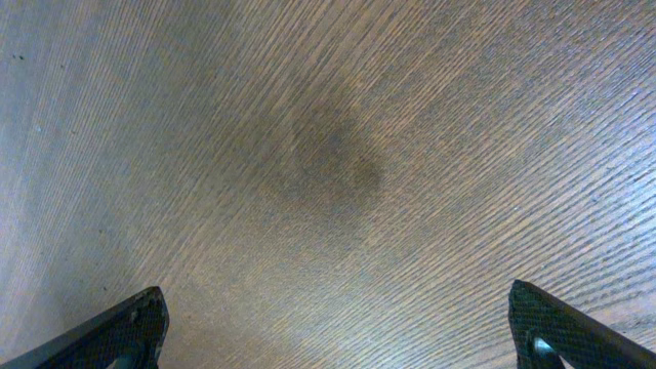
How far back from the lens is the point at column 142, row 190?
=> approx. 228 millimeters
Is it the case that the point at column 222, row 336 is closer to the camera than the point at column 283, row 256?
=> no
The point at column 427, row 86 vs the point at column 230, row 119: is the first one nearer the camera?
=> yes
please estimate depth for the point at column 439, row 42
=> approx. 144 millimeters
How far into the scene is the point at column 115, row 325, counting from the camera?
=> approx. 71 millimeters
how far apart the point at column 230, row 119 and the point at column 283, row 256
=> approx. 87 millimeters
